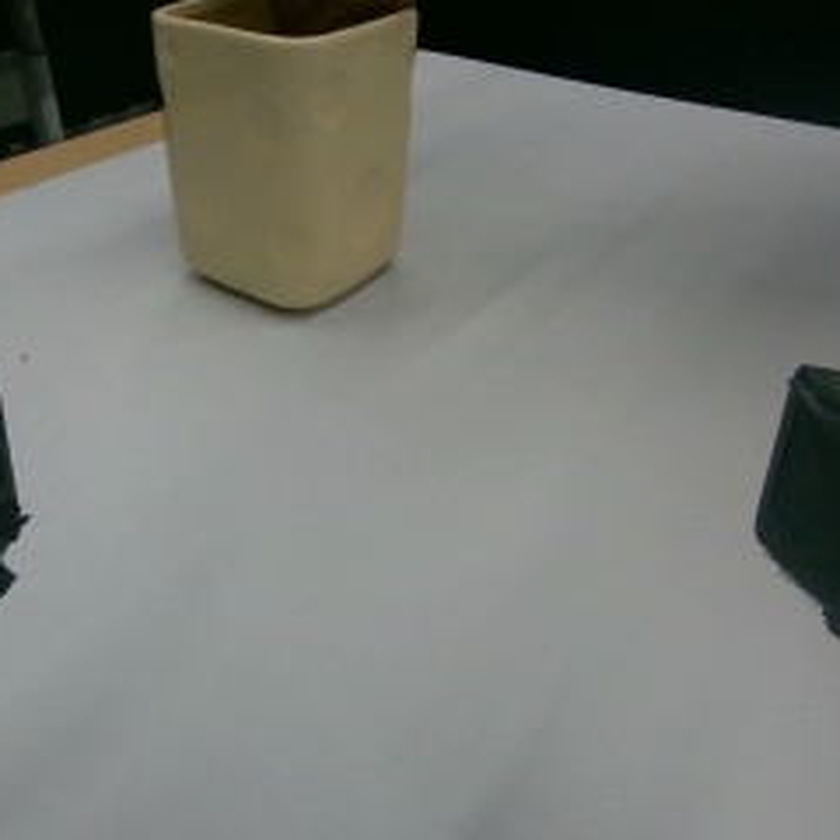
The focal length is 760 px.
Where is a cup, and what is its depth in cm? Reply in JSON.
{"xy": [292, 148], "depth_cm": 27.5}
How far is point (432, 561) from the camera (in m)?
0.224
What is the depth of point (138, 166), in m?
0.460
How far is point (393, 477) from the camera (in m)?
0.251
